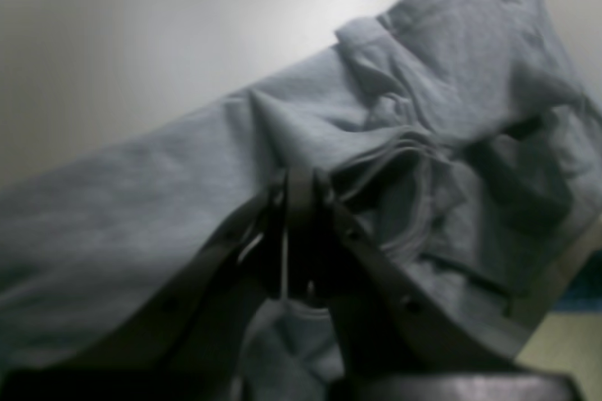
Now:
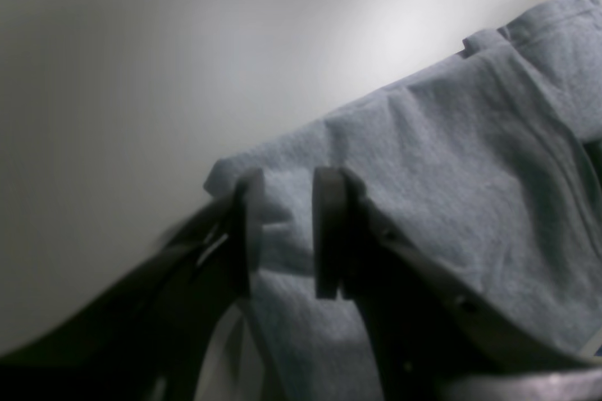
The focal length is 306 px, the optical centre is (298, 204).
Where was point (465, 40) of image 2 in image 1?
[337, 32]
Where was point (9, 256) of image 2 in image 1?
out of view
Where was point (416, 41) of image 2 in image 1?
[271, 40]
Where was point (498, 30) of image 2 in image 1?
[377, 18]
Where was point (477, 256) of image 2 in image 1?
hidden
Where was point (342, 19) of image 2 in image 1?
[169, 20]
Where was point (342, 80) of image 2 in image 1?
[171, 100]
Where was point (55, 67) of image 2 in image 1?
out of view
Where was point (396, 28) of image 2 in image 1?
[244, 26]
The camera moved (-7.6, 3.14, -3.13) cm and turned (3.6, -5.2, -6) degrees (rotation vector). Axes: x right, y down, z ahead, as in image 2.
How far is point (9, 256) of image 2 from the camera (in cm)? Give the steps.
Same point in image 1: out of view, so can't triangulate
Depth ≈ 14.2 cm
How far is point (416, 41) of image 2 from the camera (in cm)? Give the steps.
Same point in image 1: (271, 40)
Lens distortion: small
Without the rotation = (271, 40) rotated by (-3.6, 5.2, 6) degrees = (315, 64)
Disparity in x = 315 - 416 = -101 px
Pixels from centre = 315 - 298 = 17 px
Depth = (focal length * move right - pixels from centre * move ahead) / disparity = (306 * (-7.6) - 17 * (-3.13)) / (-101) = (-2325.6 - (-53.21)) / (-101) = -2272.39 / (-101) = 22.5 cm
